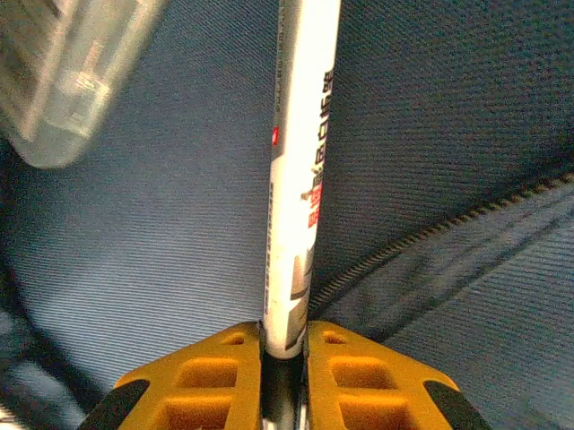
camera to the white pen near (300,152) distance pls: 2.5 inches
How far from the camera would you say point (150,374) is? 2.6 inches
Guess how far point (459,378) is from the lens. 3.9 inches
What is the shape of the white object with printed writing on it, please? Long, thin cylinder
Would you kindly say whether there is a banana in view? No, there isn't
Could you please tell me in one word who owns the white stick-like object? Unknown
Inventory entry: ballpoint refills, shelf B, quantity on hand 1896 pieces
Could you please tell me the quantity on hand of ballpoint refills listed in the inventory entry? 1896 pieces
